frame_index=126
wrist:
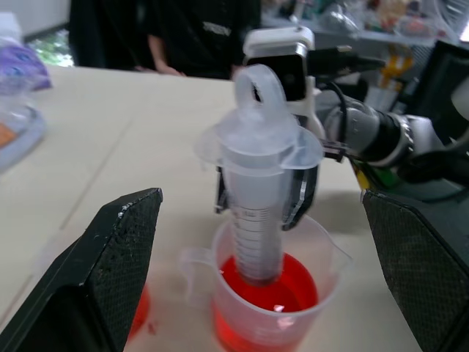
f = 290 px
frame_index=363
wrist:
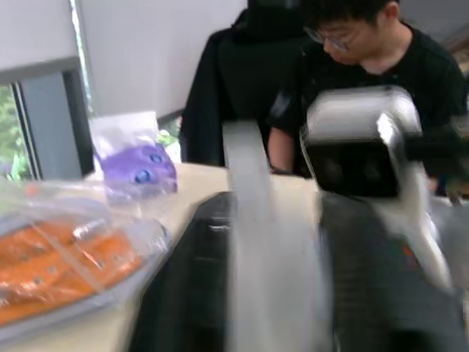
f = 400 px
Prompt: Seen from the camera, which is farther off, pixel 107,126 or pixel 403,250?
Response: pixel 107,126

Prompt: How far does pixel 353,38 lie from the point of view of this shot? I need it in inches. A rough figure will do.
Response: about 33in

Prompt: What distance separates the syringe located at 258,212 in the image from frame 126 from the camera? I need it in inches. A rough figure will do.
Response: about 6in

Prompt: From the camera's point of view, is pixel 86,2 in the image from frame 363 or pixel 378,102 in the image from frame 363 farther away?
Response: pixel 86,2 in the image from frame 363

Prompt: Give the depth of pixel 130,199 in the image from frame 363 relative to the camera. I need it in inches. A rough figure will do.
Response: about 19in

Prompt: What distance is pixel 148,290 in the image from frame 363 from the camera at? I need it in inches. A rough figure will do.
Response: about 3in

